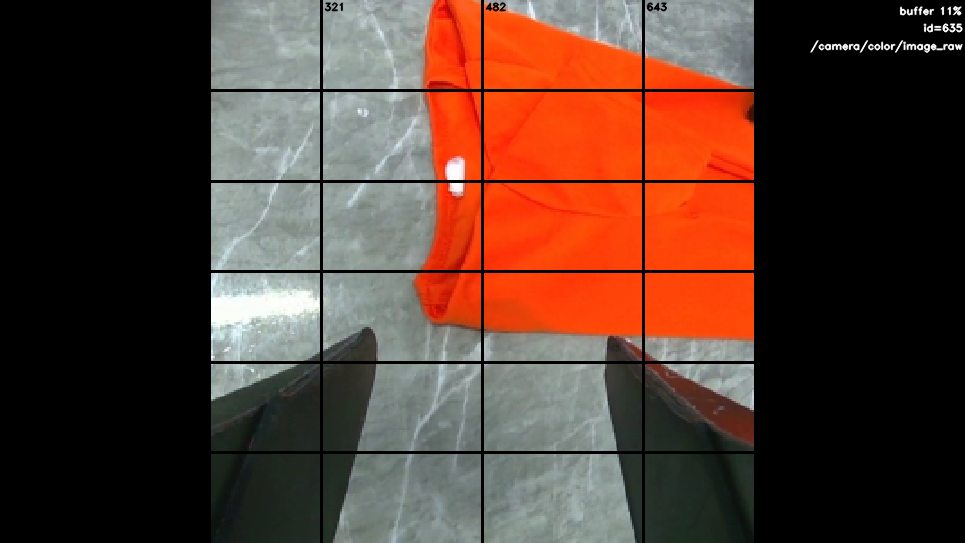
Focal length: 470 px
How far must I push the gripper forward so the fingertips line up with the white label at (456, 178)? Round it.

18 cm

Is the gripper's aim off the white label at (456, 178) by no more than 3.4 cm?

nope

